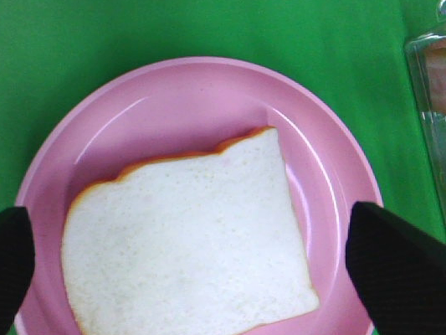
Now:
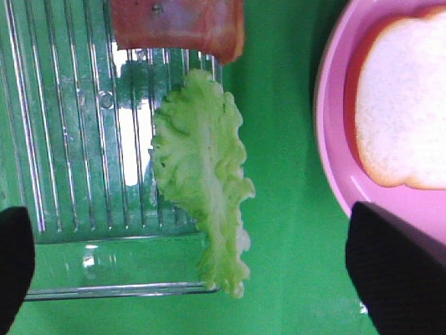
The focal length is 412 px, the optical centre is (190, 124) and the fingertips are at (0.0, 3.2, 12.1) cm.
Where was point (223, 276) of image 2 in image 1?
out of view
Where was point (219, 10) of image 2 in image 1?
out of view
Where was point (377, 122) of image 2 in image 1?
[95, 298]
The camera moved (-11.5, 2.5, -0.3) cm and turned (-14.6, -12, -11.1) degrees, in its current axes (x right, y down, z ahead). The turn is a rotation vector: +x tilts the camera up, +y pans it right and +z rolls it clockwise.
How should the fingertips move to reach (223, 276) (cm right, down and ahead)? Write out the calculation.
In image 1: out of view, so can't triangulate
Depth ≈ 20.3 cm
Right of the camera = (x - centre x) * depth / focal length = (223 - 190) * 20.3 / 412 = 1.6 cm
Down from the camera = (y - centre y) * depth / focal length = (276 - 124) * 20.3 / 412 = 7.5 cm
Offset = (right, down, depth) - fingertips = (1.6, 7.5, 20.3) - (0.0, 3.2, 12.1) = (1.6, 4.3, 8.2) cm
Between the fingers? no
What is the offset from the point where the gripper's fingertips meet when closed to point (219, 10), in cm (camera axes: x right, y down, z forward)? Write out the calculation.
In image 1: out of view, so can't triangulate
Depth ≈ 17.3 cm
Right of the camera = (x - centre x) * depth / focal length = (219 - 190) * 17.3 / 412 = 1.2 cm
Down from the camera = (y - centre y) * depth / focal length = (10 - 124) * 17.3 / 412 = -4.8 cm
Offset = (right, down, depth) - fingertips = (1.2, -4.8, 17.3) - (0.0, 3.2, 12.1) = (1.2, -8.0, 5.2) cm
Between the fingers? no
